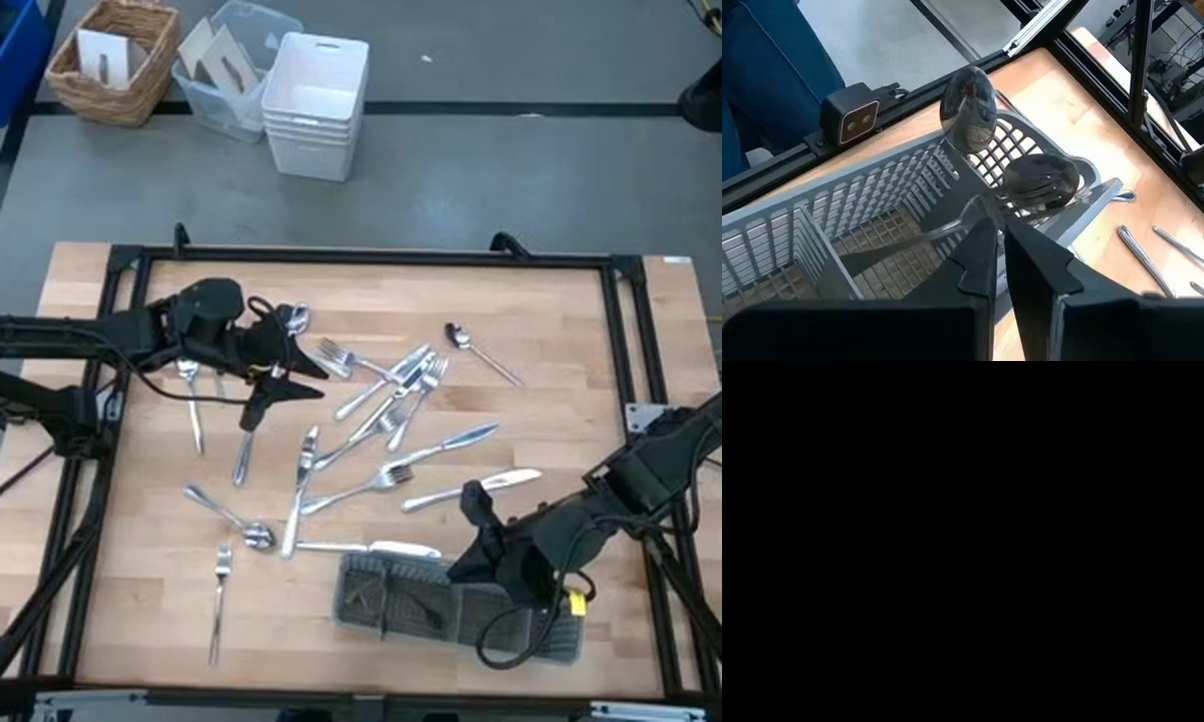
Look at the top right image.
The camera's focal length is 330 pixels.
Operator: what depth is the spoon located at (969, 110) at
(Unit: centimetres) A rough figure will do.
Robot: 20 cm
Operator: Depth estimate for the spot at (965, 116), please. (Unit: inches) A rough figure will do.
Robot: 8 in
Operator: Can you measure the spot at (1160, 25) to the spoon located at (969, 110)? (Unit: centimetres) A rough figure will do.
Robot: 337 cm
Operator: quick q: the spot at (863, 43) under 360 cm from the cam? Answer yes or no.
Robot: Yes
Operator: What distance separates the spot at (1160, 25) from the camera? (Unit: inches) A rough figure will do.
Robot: 110 in
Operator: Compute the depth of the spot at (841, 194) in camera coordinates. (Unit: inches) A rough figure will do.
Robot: 8 in
